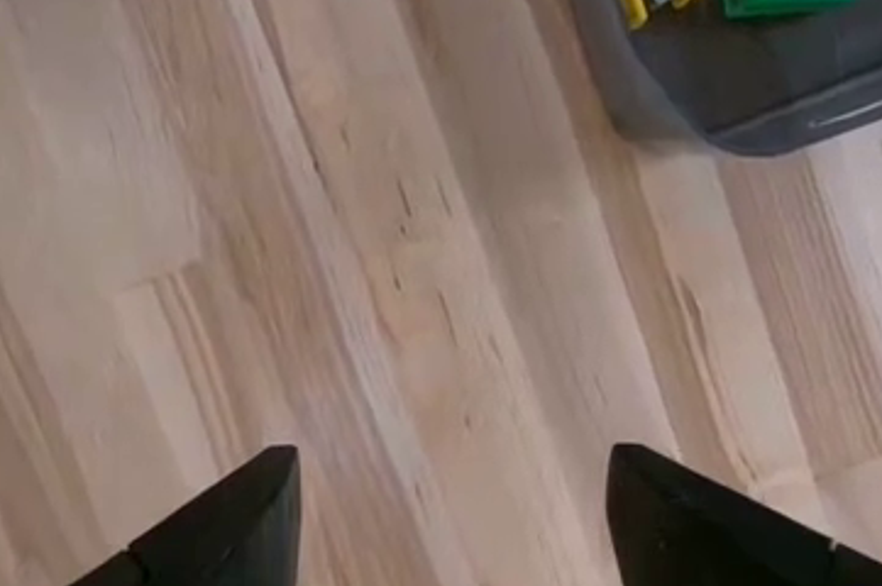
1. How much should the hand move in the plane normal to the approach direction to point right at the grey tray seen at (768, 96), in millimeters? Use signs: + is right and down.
[121, -39]
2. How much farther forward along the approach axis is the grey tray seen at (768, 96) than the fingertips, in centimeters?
19.1
